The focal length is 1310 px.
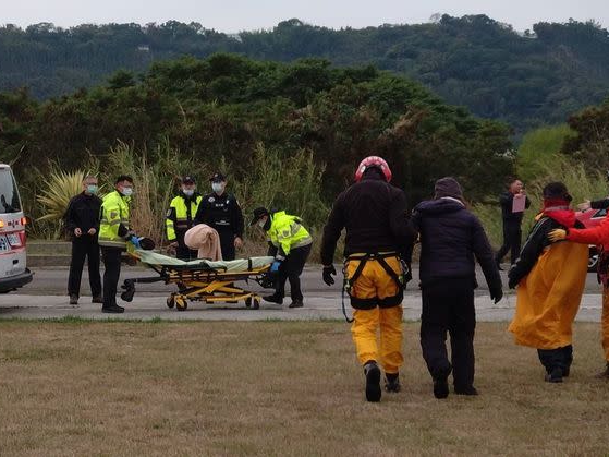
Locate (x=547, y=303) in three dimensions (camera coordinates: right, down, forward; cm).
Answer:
(187, 58, 1011)

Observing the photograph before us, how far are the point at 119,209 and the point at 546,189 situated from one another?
263 inches

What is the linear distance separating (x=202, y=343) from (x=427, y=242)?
3.47 m

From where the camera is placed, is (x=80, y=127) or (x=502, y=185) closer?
(x=80, y=127)

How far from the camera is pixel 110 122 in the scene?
31543 mm

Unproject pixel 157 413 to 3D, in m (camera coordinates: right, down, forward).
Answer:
(-0.99, 1.25, 8.87)

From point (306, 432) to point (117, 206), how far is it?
788 cm

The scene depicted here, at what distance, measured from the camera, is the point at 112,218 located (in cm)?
1560

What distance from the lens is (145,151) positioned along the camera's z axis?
94.4 ft

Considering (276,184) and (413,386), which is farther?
(276,184)

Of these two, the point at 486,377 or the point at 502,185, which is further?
the point at 502,185

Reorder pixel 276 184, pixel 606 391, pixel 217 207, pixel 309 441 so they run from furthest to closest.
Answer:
1. pixel 276 184
2. pixel 217 207
3. pixel 606 391
4. pixel 309 441

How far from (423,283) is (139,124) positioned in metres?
23.0

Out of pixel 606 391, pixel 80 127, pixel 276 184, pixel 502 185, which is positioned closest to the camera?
pixel 606 391

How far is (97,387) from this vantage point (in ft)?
32.8

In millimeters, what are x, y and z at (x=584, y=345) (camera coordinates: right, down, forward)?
(2605, 1085, 12181)

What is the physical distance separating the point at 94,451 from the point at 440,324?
3069mm

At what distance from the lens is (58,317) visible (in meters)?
15.1

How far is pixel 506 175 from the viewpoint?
42.3 metres

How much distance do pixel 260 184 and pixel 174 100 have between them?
10630 mm

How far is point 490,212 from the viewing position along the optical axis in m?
28.3

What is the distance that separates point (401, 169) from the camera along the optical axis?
32274mm

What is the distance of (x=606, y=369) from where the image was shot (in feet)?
34.3
